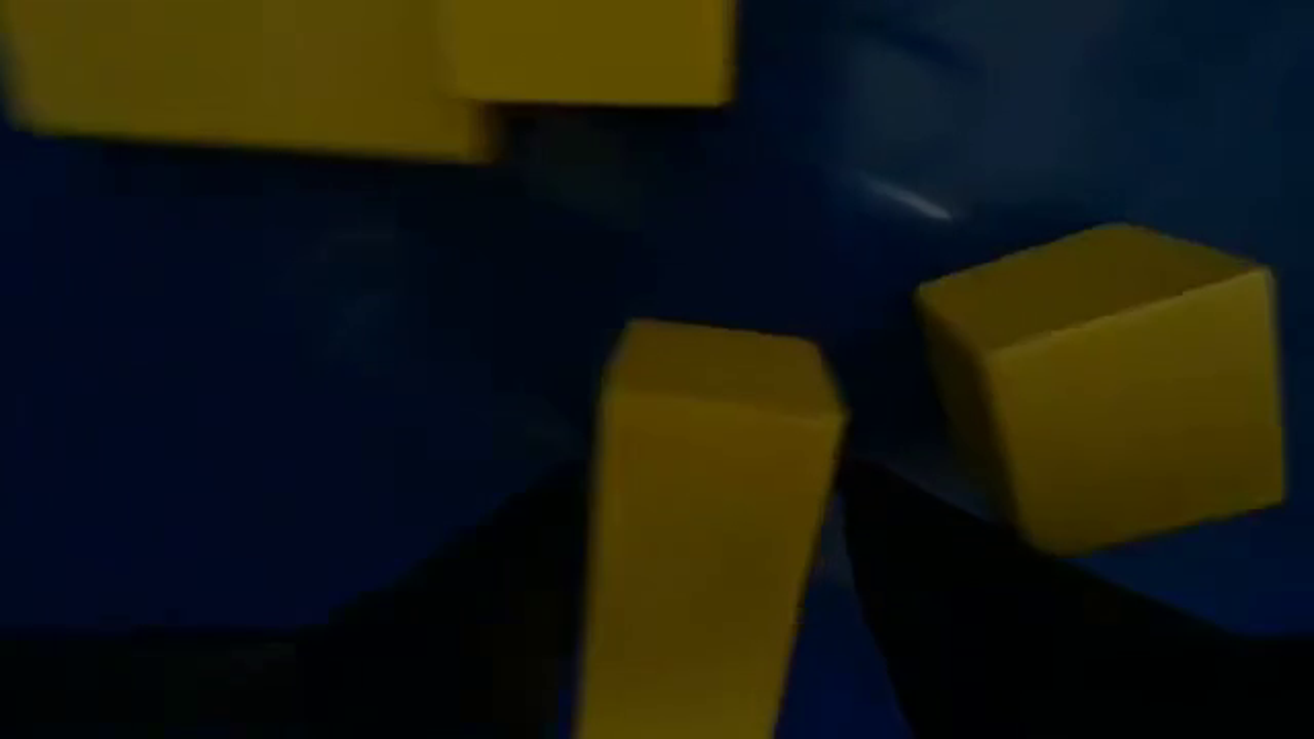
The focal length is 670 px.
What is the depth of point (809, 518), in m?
0.086
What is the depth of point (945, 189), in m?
0.095
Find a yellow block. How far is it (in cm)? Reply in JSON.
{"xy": [1101, 335], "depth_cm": 7.3}
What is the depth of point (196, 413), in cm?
11.5
